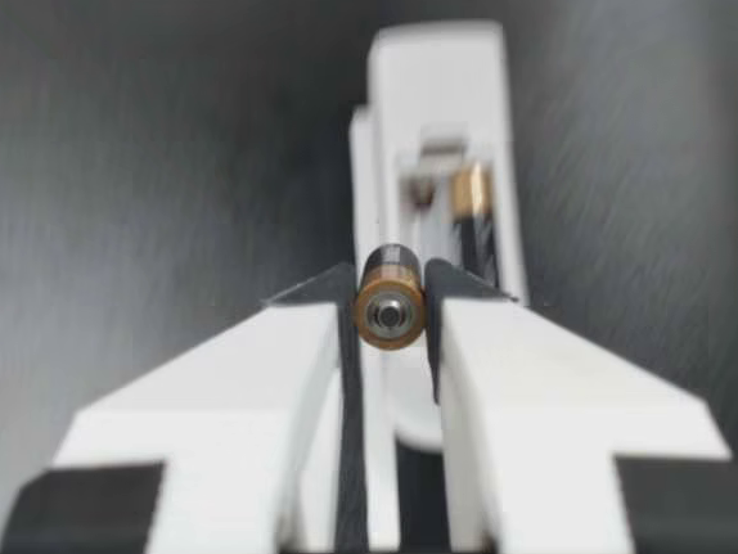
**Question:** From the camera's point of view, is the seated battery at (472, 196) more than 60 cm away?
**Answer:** no

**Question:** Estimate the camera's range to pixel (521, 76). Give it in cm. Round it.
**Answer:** 30 cm from the camera.

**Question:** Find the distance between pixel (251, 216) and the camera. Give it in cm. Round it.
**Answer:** Pixel (251, 216) sits about 29 cm away.

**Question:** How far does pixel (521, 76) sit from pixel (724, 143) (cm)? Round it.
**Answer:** approx 8 cm

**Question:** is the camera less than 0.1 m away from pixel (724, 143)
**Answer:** no

